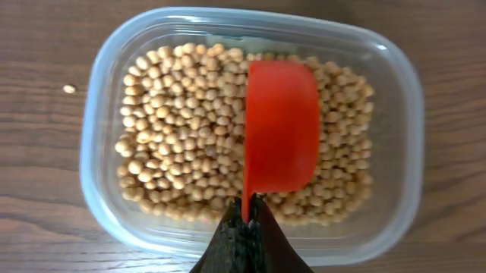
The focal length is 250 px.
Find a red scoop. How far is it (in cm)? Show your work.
Position in the image: (282, 130)
Edges: (245, 140), (318, 143)
Apparent size = √((318 − 245)² + (143 − 140)²) = 73 px
Real size ≈ 2.9 cm
Distance = focal length × real size ÷ apparent size = 250 × 2.9 ÷ 73 = 9.9 cm
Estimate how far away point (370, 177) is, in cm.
13.9
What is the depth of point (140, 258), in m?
0.177
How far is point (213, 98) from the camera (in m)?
0.131
